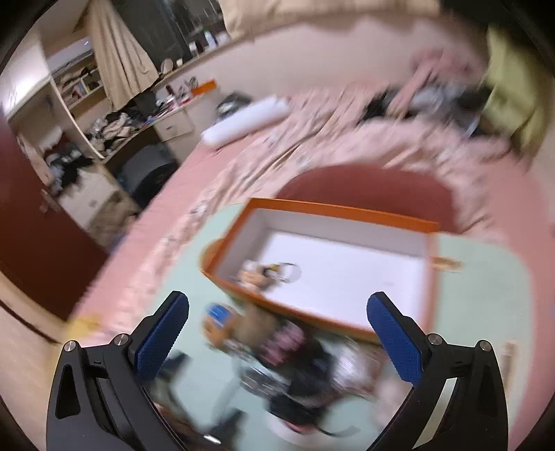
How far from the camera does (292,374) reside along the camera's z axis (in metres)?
0.155

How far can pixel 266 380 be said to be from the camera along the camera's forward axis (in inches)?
6.85

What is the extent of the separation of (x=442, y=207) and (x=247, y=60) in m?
1.423

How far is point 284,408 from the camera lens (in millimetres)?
147

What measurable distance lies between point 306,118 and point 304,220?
713mm

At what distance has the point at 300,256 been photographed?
28.5 centimetres

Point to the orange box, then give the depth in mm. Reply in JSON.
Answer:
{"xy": [330, 271], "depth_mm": 258}

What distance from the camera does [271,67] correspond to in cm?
106.4

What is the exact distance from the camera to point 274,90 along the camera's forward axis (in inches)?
47.05

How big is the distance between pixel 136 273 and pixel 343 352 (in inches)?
26.66

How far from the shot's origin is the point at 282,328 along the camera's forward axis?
19.3cm

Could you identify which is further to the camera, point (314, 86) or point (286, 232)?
point (314, 86)

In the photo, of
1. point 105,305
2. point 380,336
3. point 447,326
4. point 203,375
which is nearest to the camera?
point 380,336

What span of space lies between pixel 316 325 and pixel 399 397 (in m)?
0.117

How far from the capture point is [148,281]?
1.789 ft

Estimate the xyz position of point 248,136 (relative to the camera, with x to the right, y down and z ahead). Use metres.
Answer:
(-0.150, -0.528, 1.081)

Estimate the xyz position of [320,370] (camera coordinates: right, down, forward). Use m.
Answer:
(0.038, 0.118, 0.153)

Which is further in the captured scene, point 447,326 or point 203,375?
point 203,375
